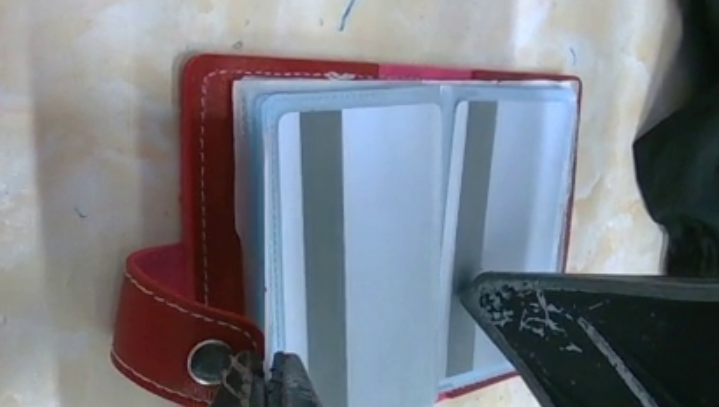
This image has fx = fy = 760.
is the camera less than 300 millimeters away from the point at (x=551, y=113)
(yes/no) yes
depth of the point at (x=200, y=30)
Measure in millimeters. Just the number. 169
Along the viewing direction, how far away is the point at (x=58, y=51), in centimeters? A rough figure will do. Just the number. 15
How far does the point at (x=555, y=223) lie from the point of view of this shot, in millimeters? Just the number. 265
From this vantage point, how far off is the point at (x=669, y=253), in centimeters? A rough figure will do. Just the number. 36
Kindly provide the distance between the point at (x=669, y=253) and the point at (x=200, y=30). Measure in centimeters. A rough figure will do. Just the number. 27
